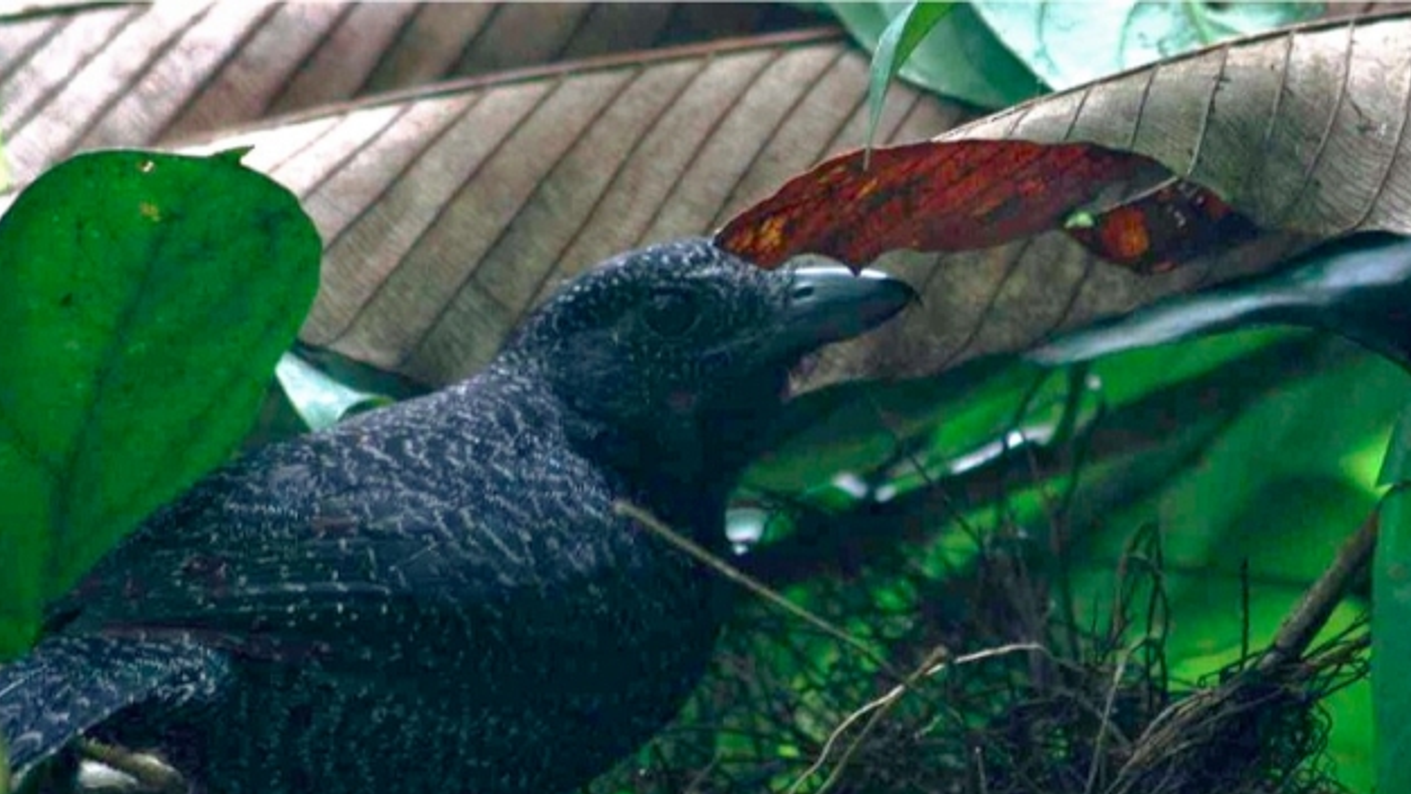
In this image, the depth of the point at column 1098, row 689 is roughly 66 cm.
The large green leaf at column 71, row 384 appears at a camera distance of 54 cm.
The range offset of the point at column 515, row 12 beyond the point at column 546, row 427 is 12 cm.
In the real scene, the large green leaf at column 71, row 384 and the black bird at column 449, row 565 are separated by 10 cm, point to point.
